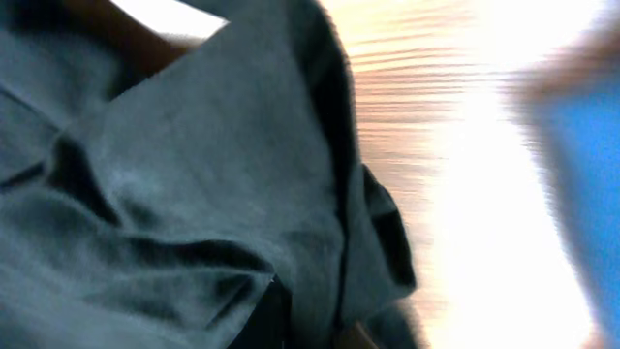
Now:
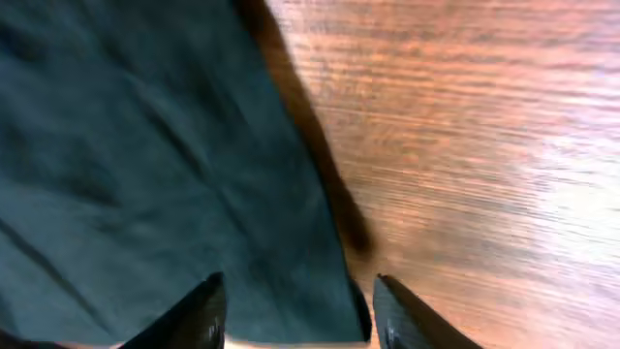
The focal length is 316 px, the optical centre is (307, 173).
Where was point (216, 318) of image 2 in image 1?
on the gripper
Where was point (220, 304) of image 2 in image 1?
on the gripper
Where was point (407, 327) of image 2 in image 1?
on the gripper
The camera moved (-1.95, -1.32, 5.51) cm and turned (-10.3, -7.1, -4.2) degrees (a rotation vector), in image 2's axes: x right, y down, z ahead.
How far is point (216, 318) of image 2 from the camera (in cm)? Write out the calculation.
Match in image 1: it moves with the camera, so can't triangulate
Depth by eye ≈ 8.3 cm
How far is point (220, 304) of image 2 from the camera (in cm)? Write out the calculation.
Match in image 1: it moves with the camera, so can't triangulate
Depth by eye ≈ 8.7 cm
